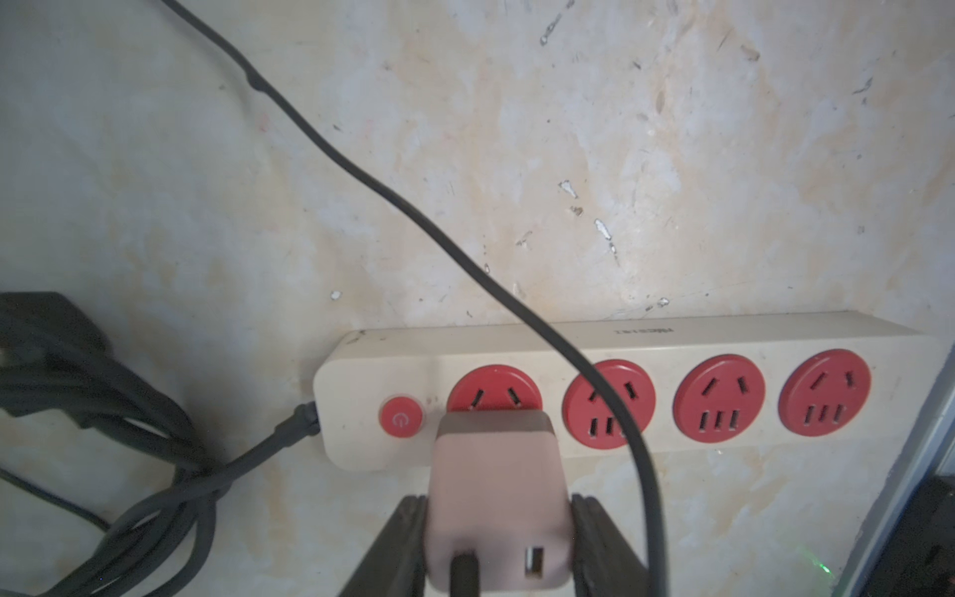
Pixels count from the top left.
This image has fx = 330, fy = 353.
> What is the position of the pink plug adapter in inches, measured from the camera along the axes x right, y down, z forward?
0.1, 1.7, 3.3
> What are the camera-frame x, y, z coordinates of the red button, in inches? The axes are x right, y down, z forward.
-1.2, 1.4, 4.8
